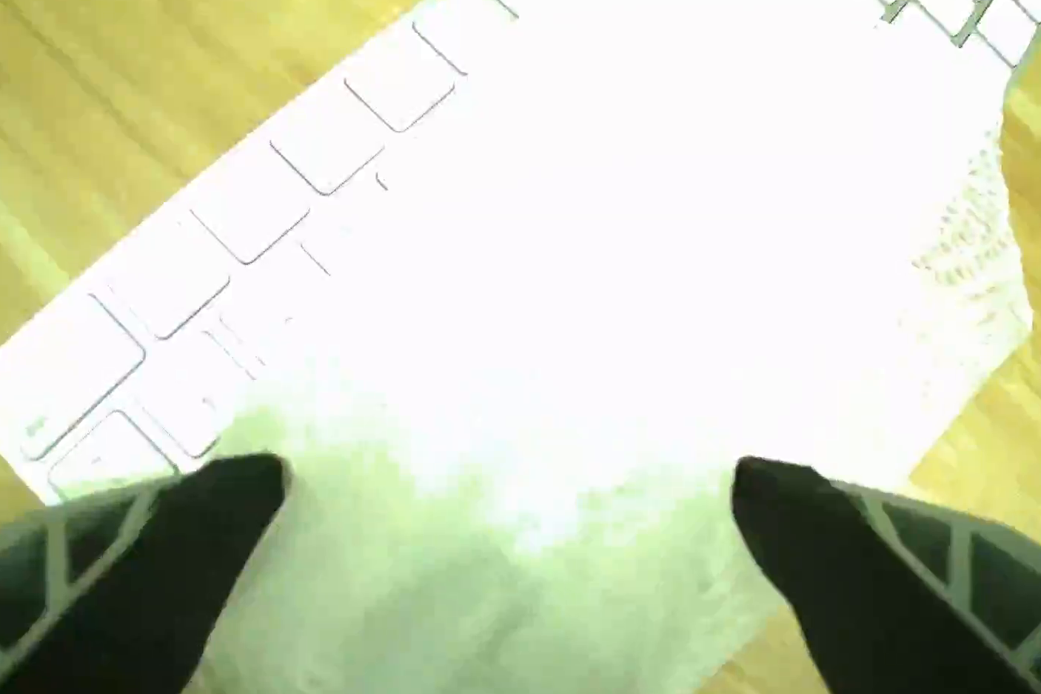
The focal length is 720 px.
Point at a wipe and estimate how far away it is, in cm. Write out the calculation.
Position in the image: (698, 231)
Endpoints: (345, 270), (740, 648)
Apparent size = sqrt((740 - 345)^2 + (648 - 270)^2) = 547 px
Physical size ≈ 10.0 cm
Depth = focal length * physical size / apparent size = 720 * 10.0 / 547 = 13.2 cm
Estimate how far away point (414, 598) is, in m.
0.117
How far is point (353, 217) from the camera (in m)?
0.132
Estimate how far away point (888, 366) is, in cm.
14.6
